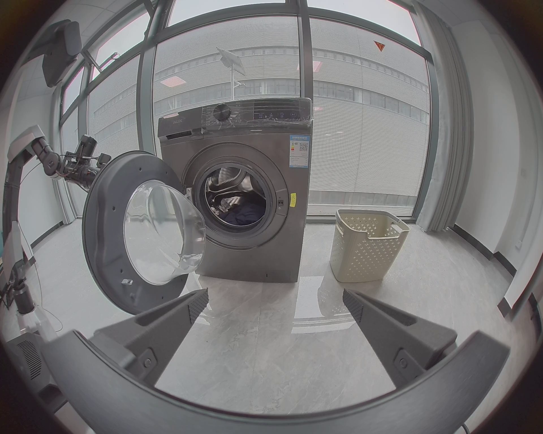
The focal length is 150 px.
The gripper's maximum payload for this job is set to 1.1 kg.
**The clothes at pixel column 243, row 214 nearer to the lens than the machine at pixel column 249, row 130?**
No

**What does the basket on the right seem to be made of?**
Light-coloured plastic

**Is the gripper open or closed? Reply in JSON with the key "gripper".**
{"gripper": "open"}

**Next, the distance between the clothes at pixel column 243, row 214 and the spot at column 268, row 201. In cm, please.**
Around 20.6 centimetres, point to point.

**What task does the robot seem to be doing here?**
Doing the laundry

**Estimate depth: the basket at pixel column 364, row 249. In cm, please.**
I'd say 61.4 centimetres.

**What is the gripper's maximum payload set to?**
The gripper's maximum payload is set to 1.1 kg.

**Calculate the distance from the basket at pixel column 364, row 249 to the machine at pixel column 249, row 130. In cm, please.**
Straight line: 69.8 centimetres.

